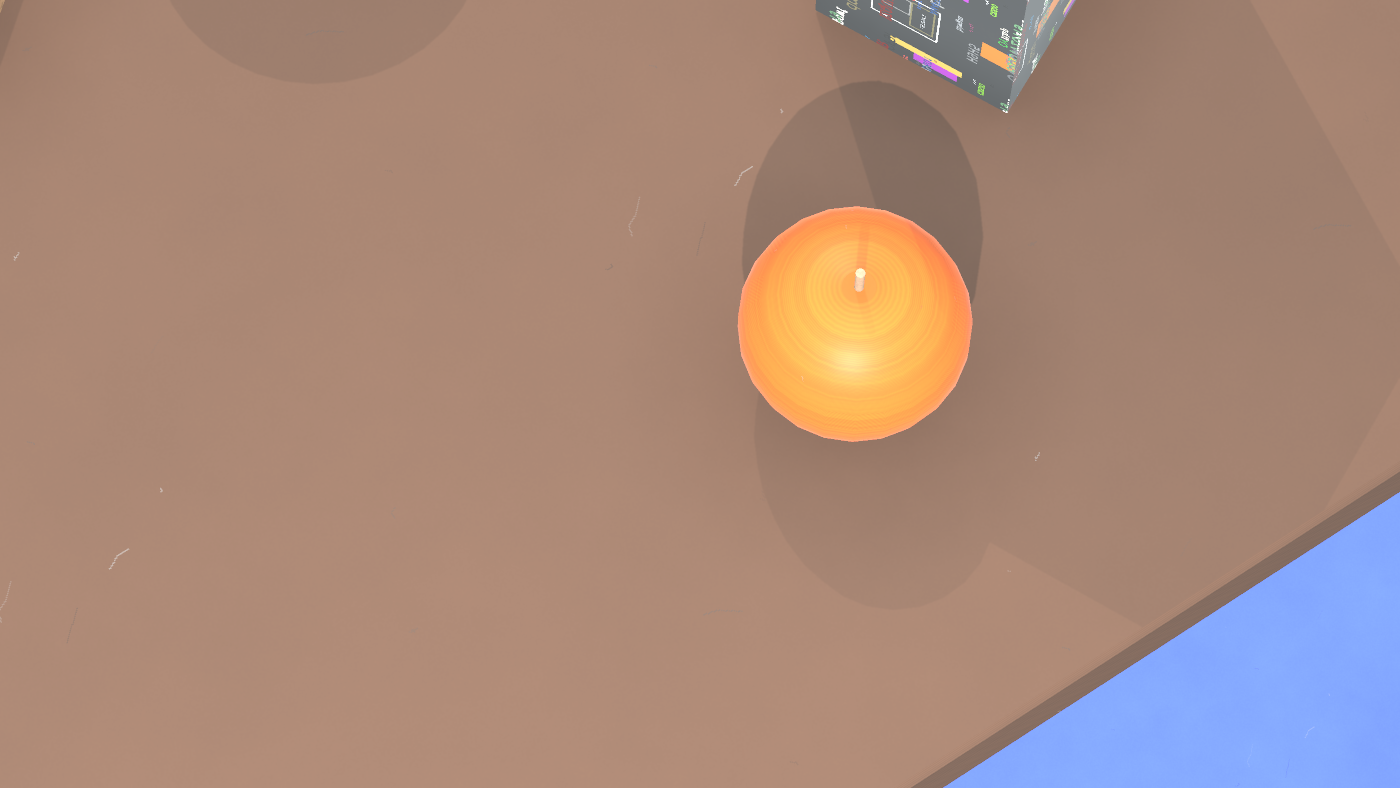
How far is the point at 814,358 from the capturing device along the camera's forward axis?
120.6cm

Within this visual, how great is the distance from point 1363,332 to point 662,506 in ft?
0.634

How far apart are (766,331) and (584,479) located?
70 millimetres

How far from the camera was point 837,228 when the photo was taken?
121.6 cm

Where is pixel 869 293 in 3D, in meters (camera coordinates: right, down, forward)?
(0.043, -0.026, 1.206)

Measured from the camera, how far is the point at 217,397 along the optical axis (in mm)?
1255

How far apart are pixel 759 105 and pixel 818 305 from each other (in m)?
0.096

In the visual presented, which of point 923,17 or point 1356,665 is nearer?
point 923,17

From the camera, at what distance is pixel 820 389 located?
1210mm

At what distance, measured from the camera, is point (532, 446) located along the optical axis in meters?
1.251

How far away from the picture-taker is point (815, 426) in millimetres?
1223

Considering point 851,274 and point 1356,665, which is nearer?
point 851,274

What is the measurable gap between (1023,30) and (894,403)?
104 mm

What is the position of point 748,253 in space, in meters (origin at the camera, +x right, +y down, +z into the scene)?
(0.013, -0.038, 1.269)

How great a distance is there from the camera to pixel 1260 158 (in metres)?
1.279

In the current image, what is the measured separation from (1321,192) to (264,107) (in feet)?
0.940

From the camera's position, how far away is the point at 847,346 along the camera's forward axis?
120.4 centimetres

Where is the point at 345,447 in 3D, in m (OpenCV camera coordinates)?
(-0.094, 0.014, 1.250)

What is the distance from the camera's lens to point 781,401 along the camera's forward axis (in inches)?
48.06
